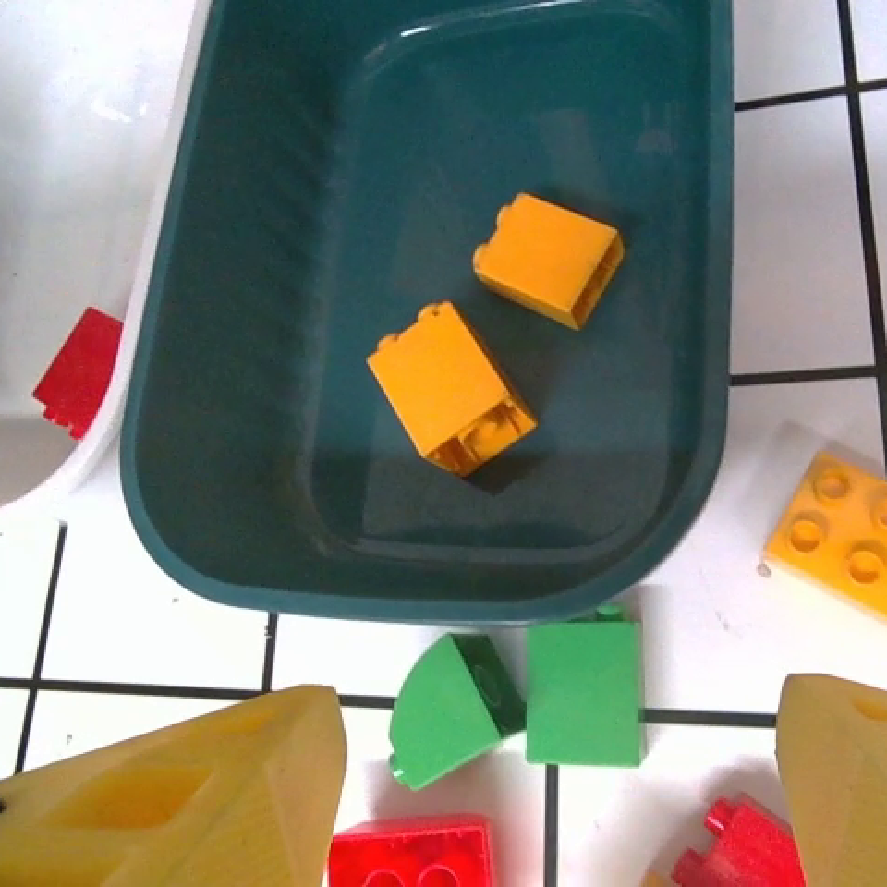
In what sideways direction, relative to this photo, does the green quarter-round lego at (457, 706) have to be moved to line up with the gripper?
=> Right.
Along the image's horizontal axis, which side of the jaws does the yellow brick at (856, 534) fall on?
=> Right.
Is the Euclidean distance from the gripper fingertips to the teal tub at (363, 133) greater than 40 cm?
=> Nope.
